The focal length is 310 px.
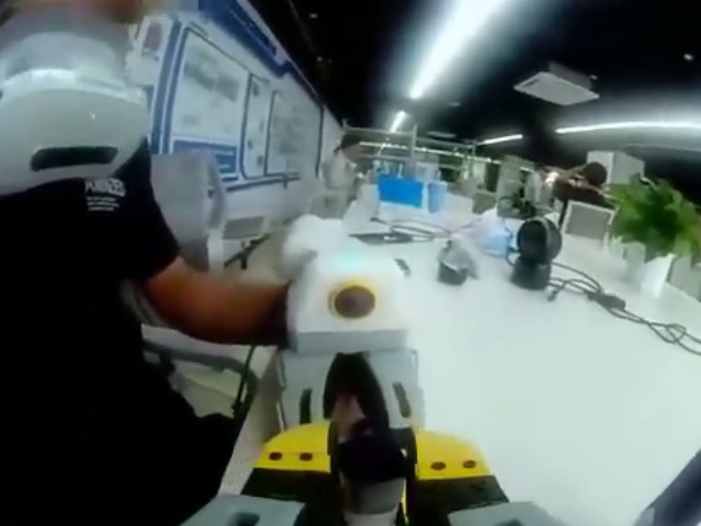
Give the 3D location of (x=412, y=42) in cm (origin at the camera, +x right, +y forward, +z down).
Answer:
(65.5, 297.5, -270.3)

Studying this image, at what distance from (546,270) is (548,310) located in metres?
0.116

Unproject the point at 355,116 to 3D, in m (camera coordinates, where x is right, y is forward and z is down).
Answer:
(0.038, 5.348, -2.775)

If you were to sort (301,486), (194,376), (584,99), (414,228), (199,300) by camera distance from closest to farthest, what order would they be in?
(301,486), (199,300), (414,228), (194,376), (584,99)

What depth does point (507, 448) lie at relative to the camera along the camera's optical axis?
0.181 meters

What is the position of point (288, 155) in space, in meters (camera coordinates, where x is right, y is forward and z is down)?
(-0.856, 3.935, -1.453)

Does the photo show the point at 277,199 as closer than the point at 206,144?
No

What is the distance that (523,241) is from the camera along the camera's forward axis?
533 mm

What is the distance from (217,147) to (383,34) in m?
2.376

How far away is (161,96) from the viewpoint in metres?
1.373

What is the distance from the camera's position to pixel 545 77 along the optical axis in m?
2.585

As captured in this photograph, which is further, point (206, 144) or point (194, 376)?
point (206, 144)

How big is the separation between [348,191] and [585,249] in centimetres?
227.7

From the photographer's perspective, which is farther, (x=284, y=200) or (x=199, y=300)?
(x=284, y=200)

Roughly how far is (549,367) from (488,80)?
4.447 meters

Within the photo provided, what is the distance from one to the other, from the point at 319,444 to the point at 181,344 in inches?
17.29

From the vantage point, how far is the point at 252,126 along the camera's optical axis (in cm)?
276.2

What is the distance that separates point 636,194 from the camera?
0.523m

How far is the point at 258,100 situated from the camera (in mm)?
2738

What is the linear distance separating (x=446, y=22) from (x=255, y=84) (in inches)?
80.93

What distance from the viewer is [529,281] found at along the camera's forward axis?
52.4 cm

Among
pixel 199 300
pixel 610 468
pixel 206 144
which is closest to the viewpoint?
pixel 610 468

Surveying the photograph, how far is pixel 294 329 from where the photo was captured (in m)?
0.178
